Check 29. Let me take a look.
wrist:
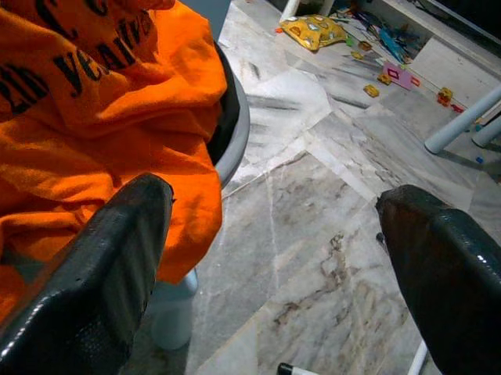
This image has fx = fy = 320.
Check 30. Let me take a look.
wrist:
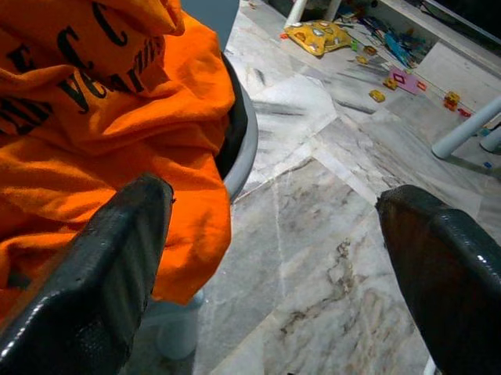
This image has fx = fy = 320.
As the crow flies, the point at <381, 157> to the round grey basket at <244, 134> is 116 centimetres.
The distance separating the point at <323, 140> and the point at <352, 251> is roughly 48 centimetres.
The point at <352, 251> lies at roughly 96 centimetres from the camera.
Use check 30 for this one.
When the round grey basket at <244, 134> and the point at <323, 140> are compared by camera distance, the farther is the point at <323, 140>.
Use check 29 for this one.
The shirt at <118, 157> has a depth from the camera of 19 centimetres.
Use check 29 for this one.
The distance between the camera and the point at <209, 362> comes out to 68 centimetres.
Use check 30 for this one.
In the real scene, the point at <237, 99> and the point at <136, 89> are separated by 11 centimetres, point to point.
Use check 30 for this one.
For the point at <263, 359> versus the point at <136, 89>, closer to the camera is the point at <136, 89>.
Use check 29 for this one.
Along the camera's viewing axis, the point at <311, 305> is 83 centimetres out.
